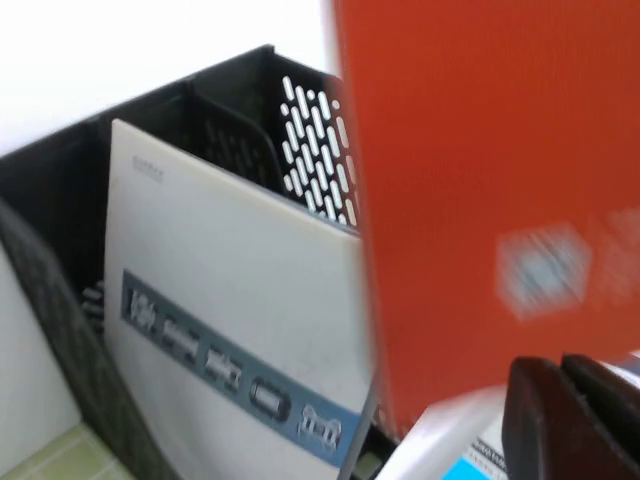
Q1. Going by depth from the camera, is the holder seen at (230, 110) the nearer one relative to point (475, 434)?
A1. no

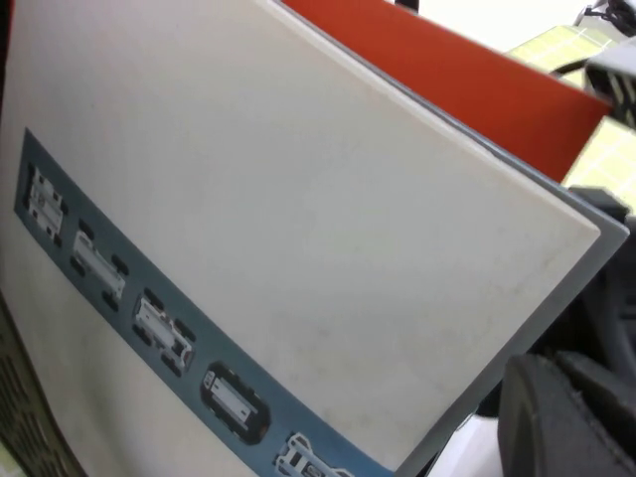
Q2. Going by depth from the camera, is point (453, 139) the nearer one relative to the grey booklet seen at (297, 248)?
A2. yes

